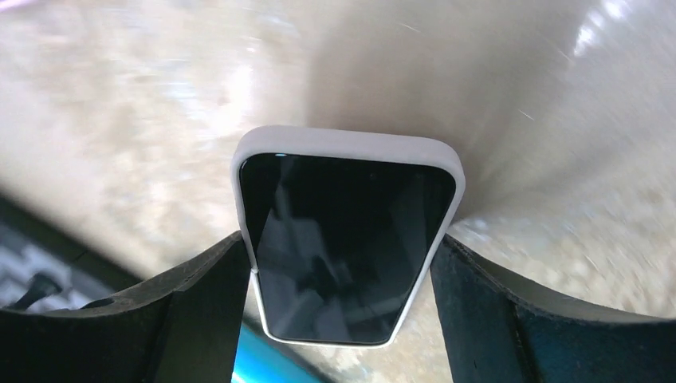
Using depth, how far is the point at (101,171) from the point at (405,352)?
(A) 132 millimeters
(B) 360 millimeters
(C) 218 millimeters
C
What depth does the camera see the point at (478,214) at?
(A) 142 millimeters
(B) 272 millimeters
A
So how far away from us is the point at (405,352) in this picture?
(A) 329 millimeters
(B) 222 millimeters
B
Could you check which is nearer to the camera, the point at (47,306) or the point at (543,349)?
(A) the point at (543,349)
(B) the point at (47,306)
A
